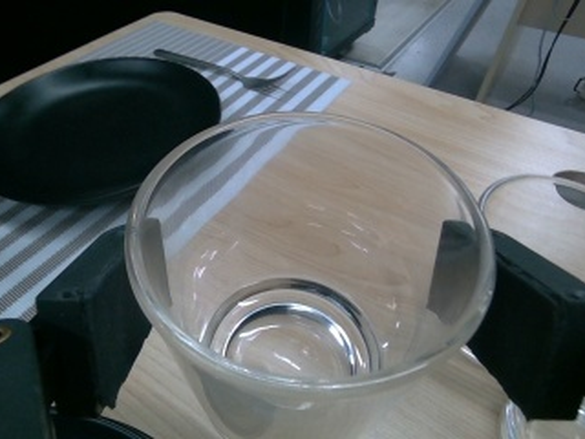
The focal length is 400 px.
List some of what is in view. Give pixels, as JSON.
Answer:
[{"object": "clear glass", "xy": [309, 282]}]

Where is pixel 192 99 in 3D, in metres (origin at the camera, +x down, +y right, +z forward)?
(-0.113, -0.095, 0.370)

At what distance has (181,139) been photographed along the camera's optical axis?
340mm

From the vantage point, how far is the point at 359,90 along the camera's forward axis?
0.421 meters

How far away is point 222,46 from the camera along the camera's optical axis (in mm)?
483

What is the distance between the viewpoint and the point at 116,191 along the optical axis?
0.273 metres

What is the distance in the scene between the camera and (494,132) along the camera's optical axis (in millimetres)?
377

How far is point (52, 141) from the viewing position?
337 mm

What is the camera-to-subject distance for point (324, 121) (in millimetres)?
111

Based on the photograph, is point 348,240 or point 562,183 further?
point 562,183

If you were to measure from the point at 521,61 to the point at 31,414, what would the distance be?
7.256ft

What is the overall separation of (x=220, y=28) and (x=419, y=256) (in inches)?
19.88

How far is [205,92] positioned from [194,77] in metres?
0.027

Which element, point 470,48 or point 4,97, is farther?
point 470,48

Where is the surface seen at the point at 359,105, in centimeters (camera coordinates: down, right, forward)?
(-11.4, 6.6, 40.3)

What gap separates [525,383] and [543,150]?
0.345 m

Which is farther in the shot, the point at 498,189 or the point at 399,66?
the point at 399,66

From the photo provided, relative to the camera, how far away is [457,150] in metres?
0.358
